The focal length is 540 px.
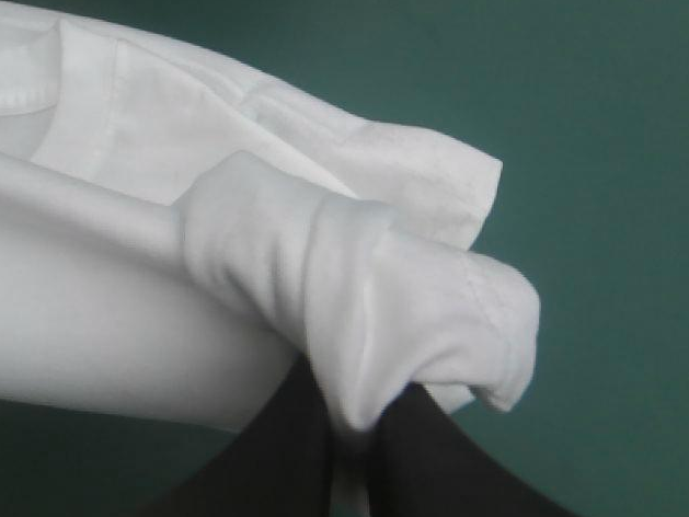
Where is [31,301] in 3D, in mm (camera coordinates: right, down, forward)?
(-65, 9, 113)

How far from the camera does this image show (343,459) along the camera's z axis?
102 millimetres

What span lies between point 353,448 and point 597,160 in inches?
8.10

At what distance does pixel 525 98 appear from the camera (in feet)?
0.817

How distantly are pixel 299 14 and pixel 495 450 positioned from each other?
21.1 cm

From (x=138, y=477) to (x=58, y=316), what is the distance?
13.2cm

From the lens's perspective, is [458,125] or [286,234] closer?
[286,234]

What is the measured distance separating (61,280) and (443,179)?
15.3 centimetres

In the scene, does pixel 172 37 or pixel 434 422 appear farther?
pixel 172 37

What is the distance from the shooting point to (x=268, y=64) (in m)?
0.241

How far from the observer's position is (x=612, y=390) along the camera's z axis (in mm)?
239

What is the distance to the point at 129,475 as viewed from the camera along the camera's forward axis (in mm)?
221

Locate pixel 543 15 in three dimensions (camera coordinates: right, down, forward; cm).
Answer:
(9.5, -11.5, 25.4)

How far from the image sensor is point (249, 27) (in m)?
0.242

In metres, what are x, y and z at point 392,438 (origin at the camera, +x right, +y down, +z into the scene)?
(0.007, 0.026, 0.081)

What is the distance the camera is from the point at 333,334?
0.090 meters

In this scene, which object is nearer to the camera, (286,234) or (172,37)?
(286,234)

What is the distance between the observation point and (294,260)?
0.095 m

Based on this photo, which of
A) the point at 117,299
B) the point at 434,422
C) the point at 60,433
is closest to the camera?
the point at 434,422

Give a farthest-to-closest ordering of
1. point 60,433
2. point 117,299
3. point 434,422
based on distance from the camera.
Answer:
point 60,433, point 117,299, point 434,422

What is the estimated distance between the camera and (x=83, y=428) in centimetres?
22.2

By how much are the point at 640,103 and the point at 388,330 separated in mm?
225

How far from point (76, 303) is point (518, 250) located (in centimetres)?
18.5
